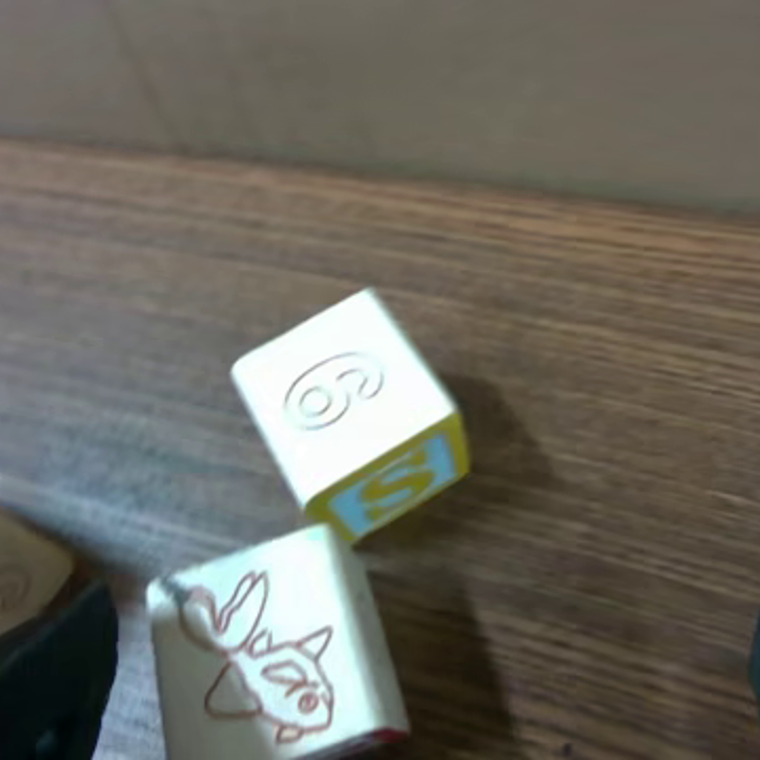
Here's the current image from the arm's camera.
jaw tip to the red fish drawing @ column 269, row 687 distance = 2.6 cm
